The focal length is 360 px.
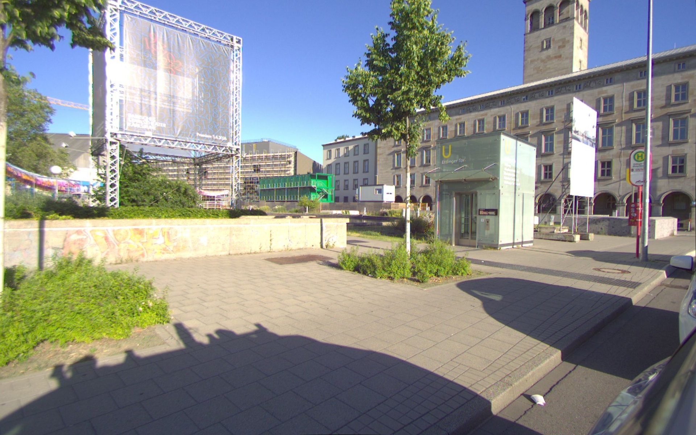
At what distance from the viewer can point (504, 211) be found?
530 inches

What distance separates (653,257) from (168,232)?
13633 millimetres

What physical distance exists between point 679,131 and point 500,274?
189 ft

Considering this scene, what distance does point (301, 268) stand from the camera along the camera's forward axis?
25.6 ft

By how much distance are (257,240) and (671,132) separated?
177 ft

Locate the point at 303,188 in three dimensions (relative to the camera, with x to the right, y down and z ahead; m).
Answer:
(-8.59, -5.18, 77.92)

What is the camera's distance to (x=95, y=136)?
15.9m

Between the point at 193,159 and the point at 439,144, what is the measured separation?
13.5 m

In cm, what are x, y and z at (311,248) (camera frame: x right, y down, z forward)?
(-97, 103, 1082)

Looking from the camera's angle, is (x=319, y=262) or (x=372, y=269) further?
(x=319, y=262)

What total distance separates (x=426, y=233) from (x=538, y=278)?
35.8 feet

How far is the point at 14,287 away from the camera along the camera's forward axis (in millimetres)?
4529

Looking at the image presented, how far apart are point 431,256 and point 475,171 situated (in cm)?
666

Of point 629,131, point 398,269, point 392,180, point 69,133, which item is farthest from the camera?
point 392,180

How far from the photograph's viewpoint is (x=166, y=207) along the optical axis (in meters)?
13.6

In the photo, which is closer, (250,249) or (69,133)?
(250,249)

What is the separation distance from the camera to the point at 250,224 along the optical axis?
985 cm

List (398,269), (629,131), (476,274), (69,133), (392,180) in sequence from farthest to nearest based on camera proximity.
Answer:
1. (392,180)
2. (629,131)
3. (69,133)
4. (476,274)
5. (398,269)

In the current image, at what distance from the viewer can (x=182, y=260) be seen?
828 cm

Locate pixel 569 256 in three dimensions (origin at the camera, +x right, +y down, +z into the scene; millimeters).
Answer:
(7160, 1305, 11397)

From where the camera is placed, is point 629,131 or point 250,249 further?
point 629,131

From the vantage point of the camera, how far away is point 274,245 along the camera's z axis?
10.4 metres

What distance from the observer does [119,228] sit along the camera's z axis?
307 inches
